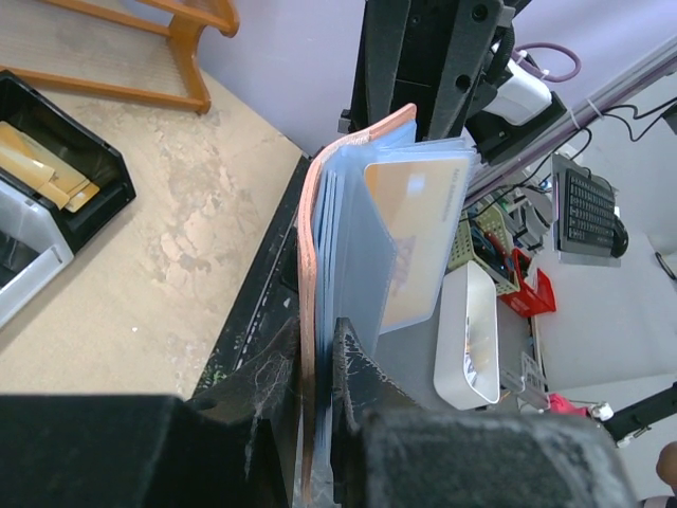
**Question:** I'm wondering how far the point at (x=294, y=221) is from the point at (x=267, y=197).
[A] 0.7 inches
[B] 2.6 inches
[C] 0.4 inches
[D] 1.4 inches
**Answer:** B

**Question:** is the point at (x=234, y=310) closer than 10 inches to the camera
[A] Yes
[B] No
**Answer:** B

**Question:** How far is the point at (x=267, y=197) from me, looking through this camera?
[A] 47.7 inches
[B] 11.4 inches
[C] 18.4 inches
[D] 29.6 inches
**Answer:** D

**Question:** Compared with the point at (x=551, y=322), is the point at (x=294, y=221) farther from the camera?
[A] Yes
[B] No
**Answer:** B

